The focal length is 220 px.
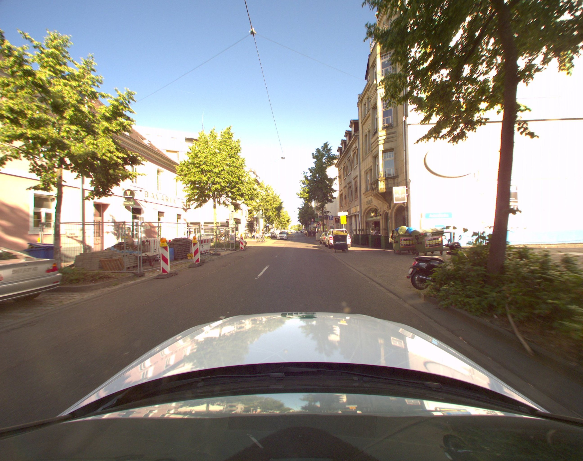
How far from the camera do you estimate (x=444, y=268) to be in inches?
182

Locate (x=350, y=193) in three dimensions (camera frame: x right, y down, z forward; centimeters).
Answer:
(733, -479, 2920)

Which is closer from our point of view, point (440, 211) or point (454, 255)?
point (454, 255)

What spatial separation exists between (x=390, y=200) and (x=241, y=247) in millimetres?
14432

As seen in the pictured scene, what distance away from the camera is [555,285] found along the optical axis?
2.81 meters

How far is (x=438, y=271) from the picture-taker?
4.62 meters

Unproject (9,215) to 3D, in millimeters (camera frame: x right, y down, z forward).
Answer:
(-12399, -599, 9449)

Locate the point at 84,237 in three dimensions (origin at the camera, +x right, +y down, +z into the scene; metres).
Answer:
(-12.32, 0.49, 12.76)

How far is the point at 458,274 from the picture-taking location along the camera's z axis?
433 cm

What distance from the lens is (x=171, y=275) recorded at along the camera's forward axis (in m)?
8.13

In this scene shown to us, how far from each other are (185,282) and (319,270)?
15.5 feet

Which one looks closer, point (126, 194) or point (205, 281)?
point (205, 281)

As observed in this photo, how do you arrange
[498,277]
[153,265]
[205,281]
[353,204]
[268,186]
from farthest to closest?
1. [268,186]
2. [353,204]
3. [153,265]
4. [205,281]
5. [498,277]

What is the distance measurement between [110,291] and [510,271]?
350 inches

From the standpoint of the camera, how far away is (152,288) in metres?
6.37

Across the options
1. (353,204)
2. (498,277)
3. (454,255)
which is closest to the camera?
(498,277)

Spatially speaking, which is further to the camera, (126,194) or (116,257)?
(126,194)

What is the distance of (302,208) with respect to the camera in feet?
262

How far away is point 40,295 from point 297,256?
34.5 ft

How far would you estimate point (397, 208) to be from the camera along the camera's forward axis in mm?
16141

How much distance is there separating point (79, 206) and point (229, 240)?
9.95 m

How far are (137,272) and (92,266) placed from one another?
2.29 metres

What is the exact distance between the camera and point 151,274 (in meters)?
8.39
